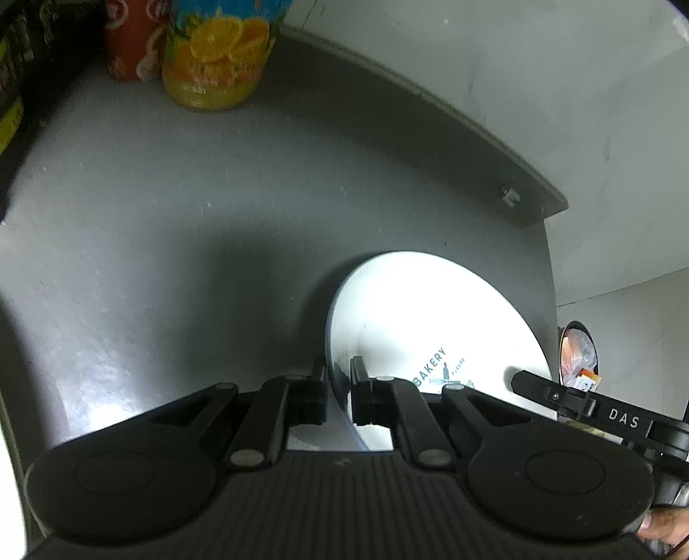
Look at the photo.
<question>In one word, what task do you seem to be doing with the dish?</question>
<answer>Grasping</answer>
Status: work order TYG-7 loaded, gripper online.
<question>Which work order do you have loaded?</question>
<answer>Work order TYG-7</answer>
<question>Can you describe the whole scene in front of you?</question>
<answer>My black gripper has its jaws at the edge of a white plate printed with the word BAKERY, above a grey counter. A container with oranges on its label and a red container stand near the top left, and a pale wall is behind the counter. On the right, a black bar marked DAS reaches over the plate, and part of a person's hand shows in the lower corner.</answer>
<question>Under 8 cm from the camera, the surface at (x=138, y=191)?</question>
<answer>no</answer>
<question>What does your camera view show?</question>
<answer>A black gripper is holding the rim of a white round plate over a grey counter, with drink containers standing at the back.</answer>
